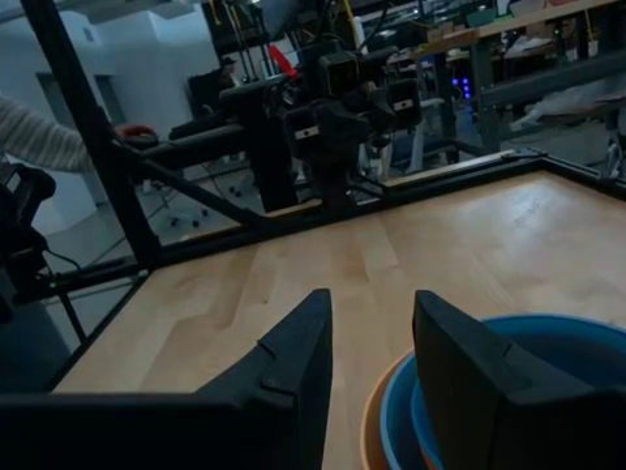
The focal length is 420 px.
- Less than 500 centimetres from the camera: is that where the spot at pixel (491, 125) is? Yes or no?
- Yes
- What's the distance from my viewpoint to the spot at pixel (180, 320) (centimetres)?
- 55.7 centimetres
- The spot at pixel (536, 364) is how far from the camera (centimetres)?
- 6.3 centimetres
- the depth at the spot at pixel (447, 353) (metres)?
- 0.073 metres
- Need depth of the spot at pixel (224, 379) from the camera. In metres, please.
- 0.064 metres
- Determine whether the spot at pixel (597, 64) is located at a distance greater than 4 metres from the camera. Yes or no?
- No
